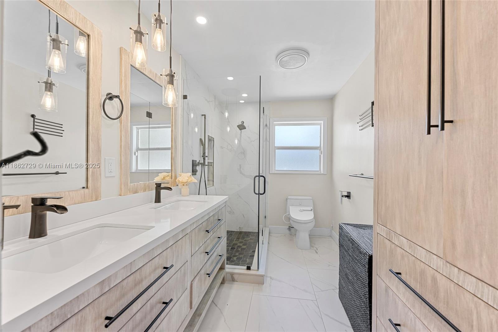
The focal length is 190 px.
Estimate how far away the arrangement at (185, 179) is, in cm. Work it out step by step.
Edges: (176, 182), (196, 179)
Real span: about 21.3 cm
Span in pixels = sqrt((196 - 176)^2 + (182 - 179)^2) = 20 px
Distance = focal length * real span / span in pixels = 190 * 21.3 / 20 = 202.3 cm
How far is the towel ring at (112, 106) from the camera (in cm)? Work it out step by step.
Edges: (111, 93), (111, 120)
Real span: about 17.6 cm
Span in pixels = 120 - 93 = 27 px
Distance = focal length * real span / span in pixels = 190 * 17.6 / 27 = 123.9 cm
